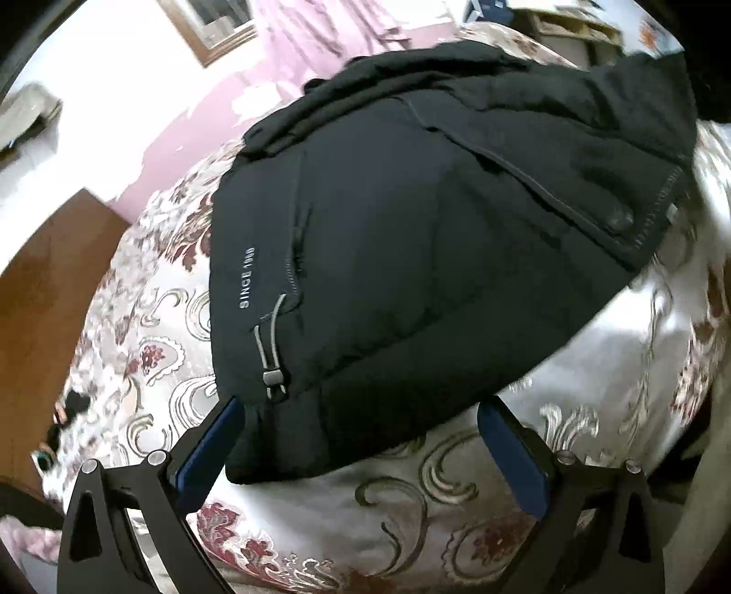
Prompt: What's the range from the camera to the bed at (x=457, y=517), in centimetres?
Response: 12.7

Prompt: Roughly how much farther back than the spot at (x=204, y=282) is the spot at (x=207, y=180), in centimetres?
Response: 20.2

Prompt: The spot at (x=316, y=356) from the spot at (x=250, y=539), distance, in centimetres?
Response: 12.4

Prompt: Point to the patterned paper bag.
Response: Patterned paper bag not found

